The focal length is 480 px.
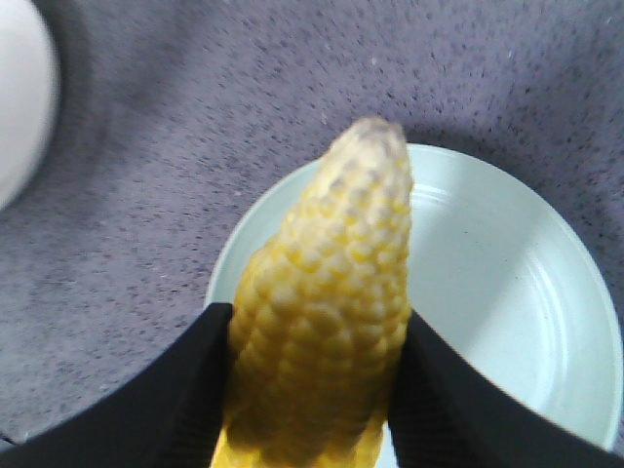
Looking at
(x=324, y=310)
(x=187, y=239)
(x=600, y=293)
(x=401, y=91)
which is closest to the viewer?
(x=324, y=310)

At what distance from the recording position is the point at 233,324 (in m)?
0.104

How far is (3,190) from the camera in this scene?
340 mm

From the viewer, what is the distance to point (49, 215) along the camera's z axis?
0.346m

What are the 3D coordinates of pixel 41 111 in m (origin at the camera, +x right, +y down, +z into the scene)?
(-0.194, -0.075, 0.346)

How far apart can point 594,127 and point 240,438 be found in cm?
22.1

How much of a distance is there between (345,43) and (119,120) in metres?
0.165

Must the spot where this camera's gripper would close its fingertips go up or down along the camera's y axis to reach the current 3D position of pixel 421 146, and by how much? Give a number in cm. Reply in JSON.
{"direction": "up", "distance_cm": 6.4}

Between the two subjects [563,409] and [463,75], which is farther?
[463,75]

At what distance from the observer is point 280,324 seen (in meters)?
0.093

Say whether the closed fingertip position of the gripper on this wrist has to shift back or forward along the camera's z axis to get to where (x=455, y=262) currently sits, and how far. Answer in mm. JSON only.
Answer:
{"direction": "forward", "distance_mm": 124}

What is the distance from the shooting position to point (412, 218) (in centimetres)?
25.2

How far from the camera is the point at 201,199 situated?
0.306 m

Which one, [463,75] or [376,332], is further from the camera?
[463,75]

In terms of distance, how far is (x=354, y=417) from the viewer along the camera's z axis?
0.328ft

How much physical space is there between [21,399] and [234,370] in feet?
1.048

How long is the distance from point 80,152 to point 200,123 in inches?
3.84

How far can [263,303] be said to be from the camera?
0.312 feet

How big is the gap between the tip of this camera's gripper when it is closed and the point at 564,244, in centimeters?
14.6

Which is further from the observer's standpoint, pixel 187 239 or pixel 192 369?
pixel 187 239

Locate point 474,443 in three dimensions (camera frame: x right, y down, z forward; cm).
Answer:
(2.1, 3.0, 6.4)

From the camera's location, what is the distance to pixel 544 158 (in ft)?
0.788

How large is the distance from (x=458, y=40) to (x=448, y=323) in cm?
15.1

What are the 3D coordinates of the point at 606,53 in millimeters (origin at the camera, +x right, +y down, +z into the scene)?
(144, -81, 239)

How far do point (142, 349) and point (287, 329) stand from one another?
0.251 metres

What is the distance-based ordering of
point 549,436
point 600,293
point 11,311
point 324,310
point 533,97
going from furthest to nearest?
point 11,311 → point 533,97 → point 600,293 → point 324,310 → point 549,436

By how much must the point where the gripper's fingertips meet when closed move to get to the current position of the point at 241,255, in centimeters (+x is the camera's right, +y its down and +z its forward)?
(-4.0, -0.8, 14.8)
